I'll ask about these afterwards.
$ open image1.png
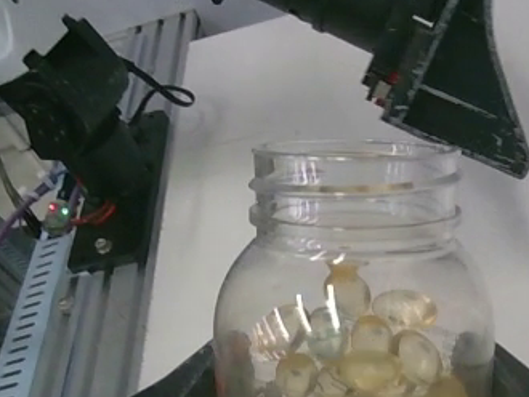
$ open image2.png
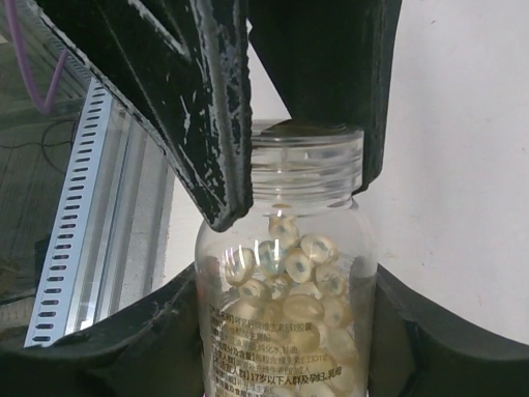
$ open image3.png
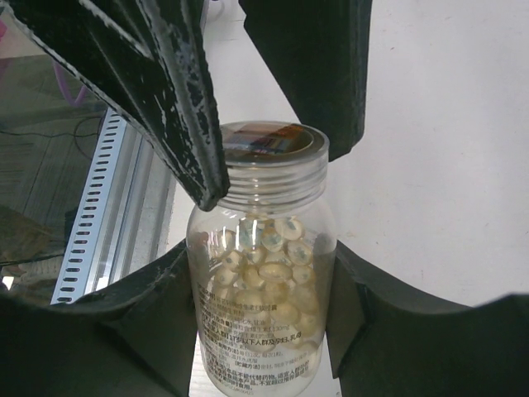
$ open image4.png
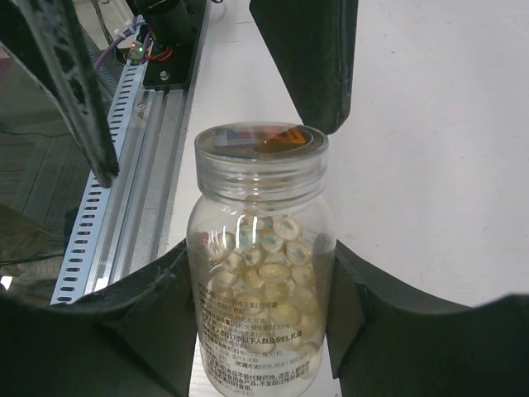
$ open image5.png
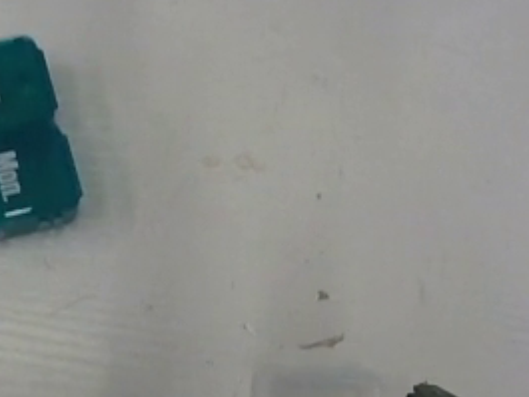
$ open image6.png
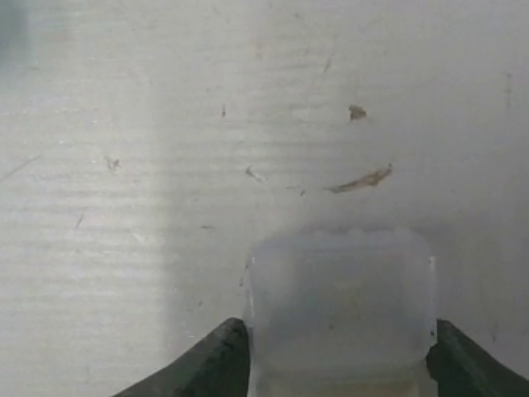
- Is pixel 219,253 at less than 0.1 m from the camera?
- No
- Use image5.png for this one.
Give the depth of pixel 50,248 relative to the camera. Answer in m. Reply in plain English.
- The depth is 0.250 m.
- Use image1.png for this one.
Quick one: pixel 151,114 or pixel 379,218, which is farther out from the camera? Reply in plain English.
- Pixel 151,114, by depth.
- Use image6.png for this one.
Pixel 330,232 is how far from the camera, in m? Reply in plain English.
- 0.148 m from the camera.
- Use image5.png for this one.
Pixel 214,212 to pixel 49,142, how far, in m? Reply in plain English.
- Roughly 0.062 m in a straight line.
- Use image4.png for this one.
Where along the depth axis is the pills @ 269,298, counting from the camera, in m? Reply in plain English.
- Somewhere near 0.096 m.
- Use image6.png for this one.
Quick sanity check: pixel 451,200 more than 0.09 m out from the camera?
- Yes
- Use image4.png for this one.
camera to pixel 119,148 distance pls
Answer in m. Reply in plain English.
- Roughly 0.434 m from the viewpoint.
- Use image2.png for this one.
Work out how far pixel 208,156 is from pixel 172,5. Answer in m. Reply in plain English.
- Straight line: 0.029 m.
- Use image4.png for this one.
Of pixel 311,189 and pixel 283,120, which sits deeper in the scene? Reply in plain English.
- That's pixel 283,120.
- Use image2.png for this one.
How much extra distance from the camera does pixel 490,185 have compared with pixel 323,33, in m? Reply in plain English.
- Roughly 0.225 m farther from the camera.
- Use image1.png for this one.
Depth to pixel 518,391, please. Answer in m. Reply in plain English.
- It's roughly 0.094 m from the lens.
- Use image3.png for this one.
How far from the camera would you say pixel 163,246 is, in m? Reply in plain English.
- Close to 0.364 m.
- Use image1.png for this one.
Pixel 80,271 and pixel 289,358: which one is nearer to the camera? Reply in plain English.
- Pixel 289,358 is nearer.
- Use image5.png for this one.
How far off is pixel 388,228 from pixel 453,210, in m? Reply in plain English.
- Estimated: 0.027 m.
